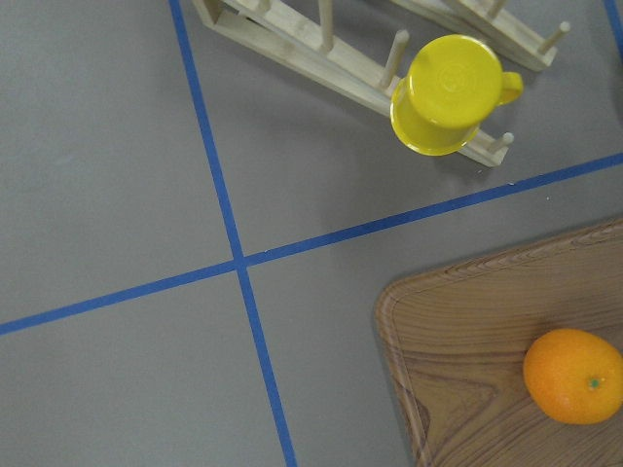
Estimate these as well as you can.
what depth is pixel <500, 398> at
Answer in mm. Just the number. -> 408
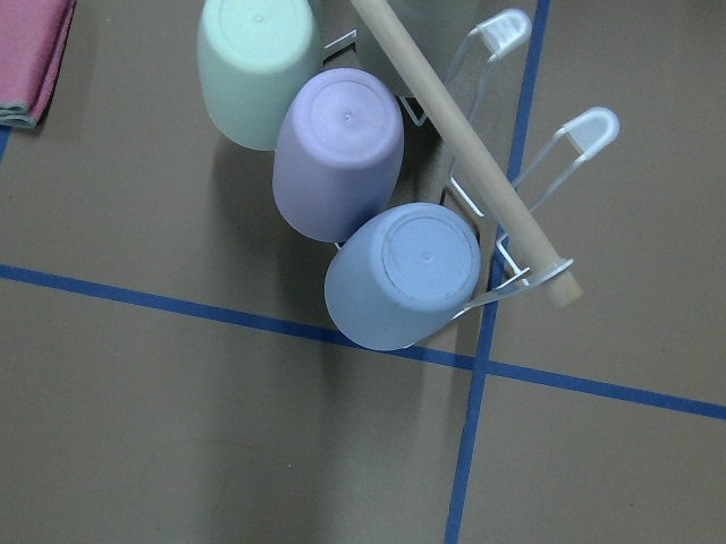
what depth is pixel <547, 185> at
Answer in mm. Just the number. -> 411
